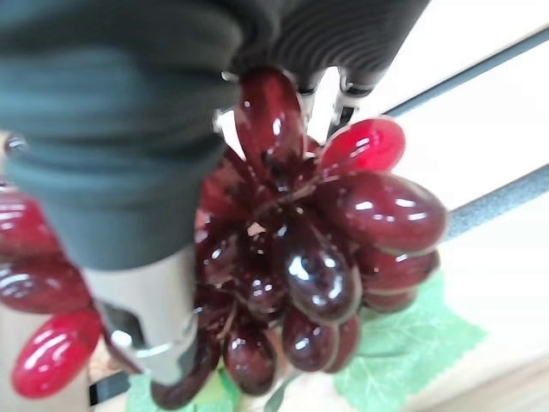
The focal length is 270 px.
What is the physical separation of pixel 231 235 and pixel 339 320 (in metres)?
0.039

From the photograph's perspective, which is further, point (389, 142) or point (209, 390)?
point (209, 390)

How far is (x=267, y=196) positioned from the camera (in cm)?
9.0

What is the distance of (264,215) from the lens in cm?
8.7

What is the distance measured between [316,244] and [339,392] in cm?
10.7

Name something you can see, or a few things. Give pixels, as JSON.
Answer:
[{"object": "grapes", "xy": [317, 249]}]

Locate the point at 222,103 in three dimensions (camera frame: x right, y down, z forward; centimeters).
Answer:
(-0.8, -2.3, 5.4)

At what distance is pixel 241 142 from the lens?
0.091m

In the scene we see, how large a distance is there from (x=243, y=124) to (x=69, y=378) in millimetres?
109

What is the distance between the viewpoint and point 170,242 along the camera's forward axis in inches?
2.28

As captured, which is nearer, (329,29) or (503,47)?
(329,29)

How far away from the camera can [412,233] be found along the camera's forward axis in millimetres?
71

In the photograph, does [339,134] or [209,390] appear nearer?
[339,134]

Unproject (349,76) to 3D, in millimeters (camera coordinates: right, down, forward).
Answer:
(32, -51, 98)

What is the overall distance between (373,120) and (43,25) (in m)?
0.094

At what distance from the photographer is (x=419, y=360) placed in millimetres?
133

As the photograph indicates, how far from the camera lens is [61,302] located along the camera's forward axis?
8.3 centimetres

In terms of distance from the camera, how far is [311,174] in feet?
0.314
